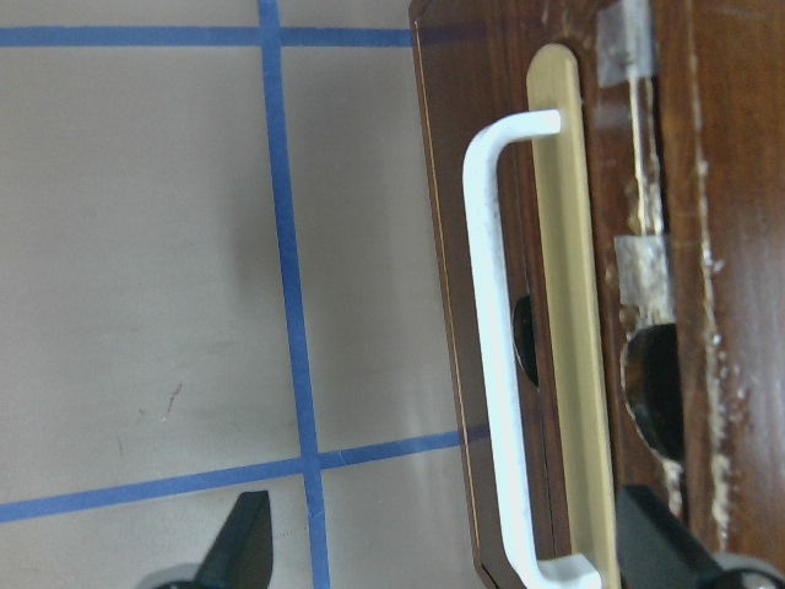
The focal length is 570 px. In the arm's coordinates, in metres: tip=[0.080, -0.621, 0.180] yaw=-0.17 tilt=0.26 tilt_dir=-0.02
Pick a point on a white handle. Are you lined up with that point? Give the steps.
White handle: pixel (570, 571)
Where the gripper would land: (342, 374)
Gap right in the picture ≈ 0.056 m
Gap up in the picture ≈ -0.043 m
Picture right, in the arm's axes = (cos(yaw), sin(yaw)) = (cos(-0.17), sin(-0.17)) = (0.986, -0.169)
Picture up, in the arm's axes = (-sin(yaw), cos(yaw)) = (0.169, 0.986)
Move = gap right × picture right + gap up × picture up = 0.056 × (0.986, -0.169) + (-0.043) × (0.169, 0.986) = (0.048, -0.052) m
Target = tip + move = (0.080, -0.621) + (0.048, -0.052) = (0.128, -0.673) m
Length of the move = √(0.048² + (-0.052)²) = 0.071 m
Lined up (within 0.02 m)? 0.071 ≥ 0.02, so no
